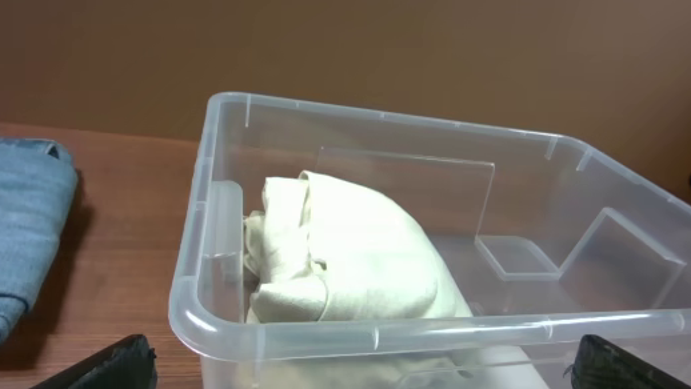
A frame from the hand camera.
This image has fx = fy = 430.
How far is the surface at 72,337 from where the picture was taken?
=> 29 centimetres
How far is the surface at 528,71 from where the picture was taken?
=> 61 centimetres
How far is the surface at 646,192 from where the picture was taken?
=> 37 centimetres
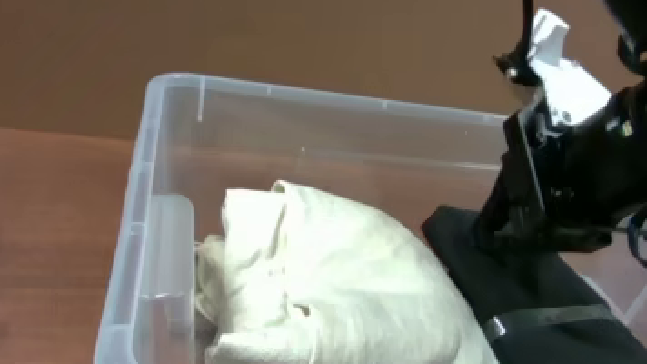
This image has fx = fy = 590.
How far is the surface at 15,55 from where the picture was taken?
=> 54 centimetres
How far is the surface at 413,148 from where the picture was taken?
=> 42 centimetres
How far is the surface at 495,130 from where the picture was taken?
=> 42 centimetres
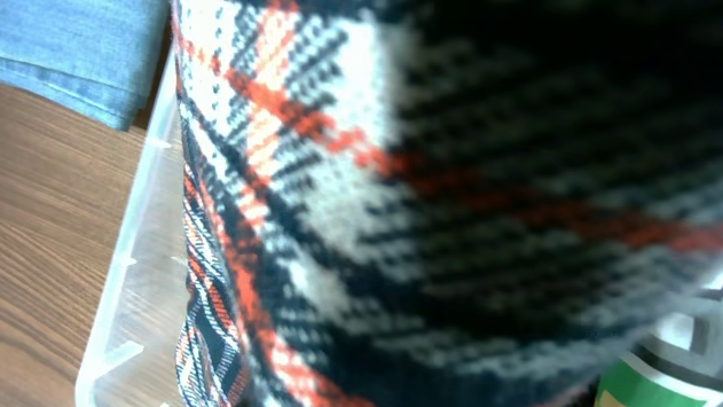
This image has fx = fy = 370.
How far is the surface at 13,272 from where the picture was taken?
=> 33 centimetres
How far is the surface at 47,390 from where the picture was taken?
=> 33 centimetres
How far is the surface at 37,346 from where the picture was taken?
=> 33 centimetres
